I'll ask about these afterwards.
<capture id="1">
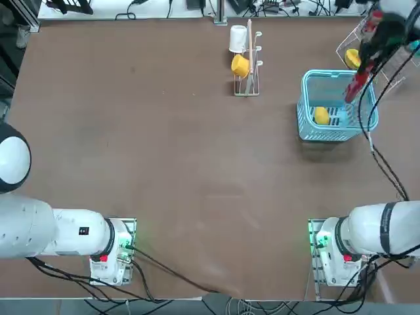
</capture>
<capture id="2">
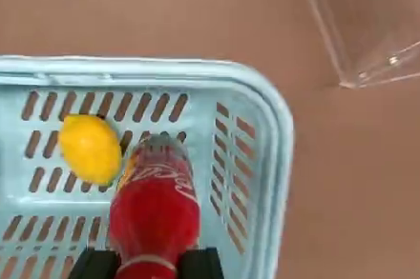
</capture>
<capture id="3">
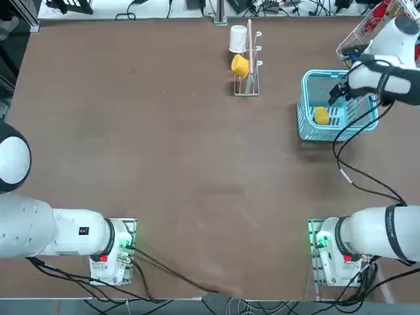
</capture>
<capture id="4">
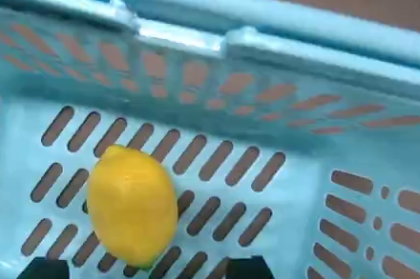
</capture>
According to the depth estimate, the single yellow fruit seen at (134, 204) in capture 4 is 246 mm from the camera.
